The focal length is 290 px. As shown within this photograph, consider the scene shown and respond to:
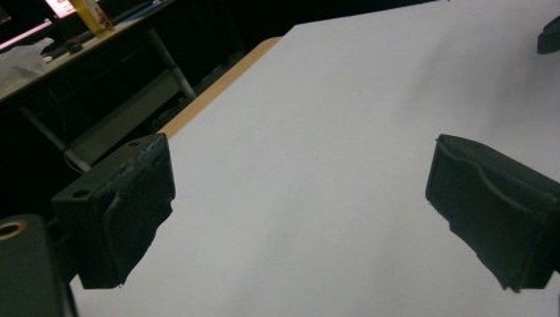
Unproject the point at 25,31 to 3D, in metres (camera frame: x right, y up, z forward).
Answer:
(-1.129, 0.568, 1.267)

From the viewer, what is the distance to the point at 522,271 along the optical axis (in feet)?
0.212

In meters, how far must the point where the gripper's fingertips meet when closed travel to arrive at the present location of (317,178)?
0.157

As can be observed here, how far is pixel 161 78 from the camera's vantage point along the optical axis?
1.787 metres

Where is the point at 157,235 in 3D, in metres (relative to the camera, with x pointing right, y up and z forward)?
(-0.122, -0.077, 0.286)

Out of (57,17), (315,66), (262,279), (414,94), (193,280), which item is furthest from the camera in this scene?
(57,17)

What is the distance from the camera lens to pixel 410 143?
25.9 cm

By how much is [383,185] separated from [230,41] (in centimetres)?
260.9

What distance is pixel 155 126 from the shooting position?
6.954 ft

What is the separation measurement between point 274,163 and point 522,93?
0.238m

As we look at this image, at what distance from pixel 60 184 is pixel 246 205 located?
1558 mm

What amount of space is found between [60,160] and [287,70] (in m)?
1.438

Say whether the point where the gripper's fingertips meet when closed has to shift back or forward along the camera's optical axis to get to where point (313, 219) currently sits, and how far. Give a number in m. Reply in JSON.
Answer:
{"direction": "forward", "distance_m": 0.123}

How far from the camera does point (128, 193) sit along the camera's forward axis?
0.239 feet

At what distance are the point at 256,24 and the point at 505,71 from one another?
52.49 inches

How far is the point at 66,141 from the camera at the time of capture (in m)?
1.420

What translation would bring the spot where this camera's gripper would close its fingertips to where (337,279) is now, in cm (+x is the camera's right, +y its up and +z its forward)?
(2.9, -7.9, 8.0)

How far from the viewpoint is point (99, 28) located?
3.817 feet

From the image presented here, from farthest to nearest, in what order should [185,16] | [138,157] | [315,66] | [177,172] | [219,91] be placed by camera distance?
[185,16], [219,91], [315,66], [177,172], [138,157]

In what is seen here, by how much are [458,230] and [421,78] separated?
28.9 cm

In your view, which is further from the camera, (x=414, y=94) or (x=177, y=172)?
(x=177, y=172)

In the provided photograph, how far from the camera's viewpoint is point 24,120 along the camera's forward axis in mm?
1266

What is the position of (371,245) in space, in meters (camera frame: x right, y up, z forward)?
(0.064, -0.061, 0.201)

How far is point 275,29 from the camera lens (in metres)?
1.379

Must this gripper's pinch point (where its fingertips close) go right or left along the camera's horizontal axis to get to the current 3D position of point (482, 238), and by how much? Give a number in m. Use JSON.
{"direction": "right", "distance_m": 0.043}

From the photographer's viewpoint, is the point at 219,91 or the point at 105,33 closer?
the point at 219,91

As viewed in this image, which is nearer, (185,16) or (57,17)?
(57,17)
